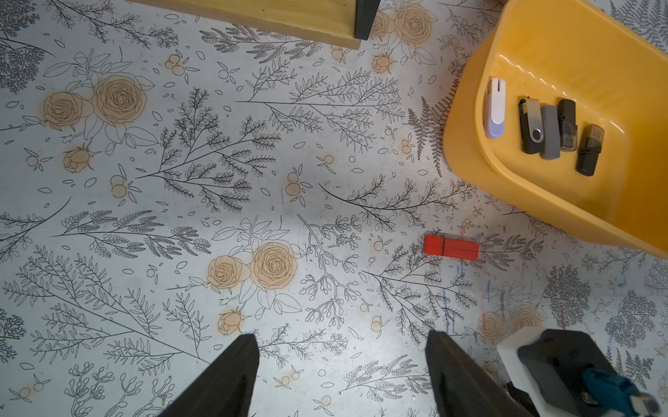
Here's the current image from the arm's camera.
Operator: What two moves in the plane normal to the approach direction would put the TCP in line with the yellow storage box at (470,155)?
Robot: Go 10.8 centimeters to the right and 3.8 centimeters up.
Operator: Advance the TCP 30 centimeters along its approach direction: would it remain short of the yellow storage box at (470,155)? Yes or no?
Robot: No
Operator: Horizontal alignment with the red usb flash drive at (451,247) requires moving which way, left or right?
Robot: My answer: right.
